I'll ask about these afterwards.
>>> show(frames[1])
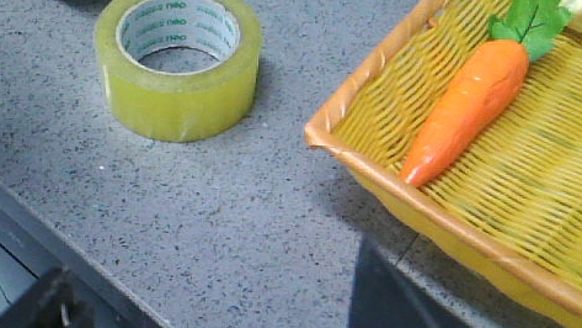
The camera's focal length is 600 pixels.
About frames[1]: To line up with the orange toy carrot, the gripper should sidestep right.
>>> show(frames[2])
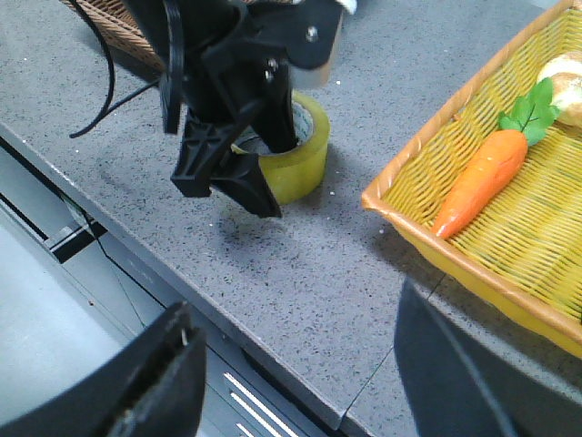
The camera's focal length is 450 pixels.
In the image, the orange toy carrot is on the right.
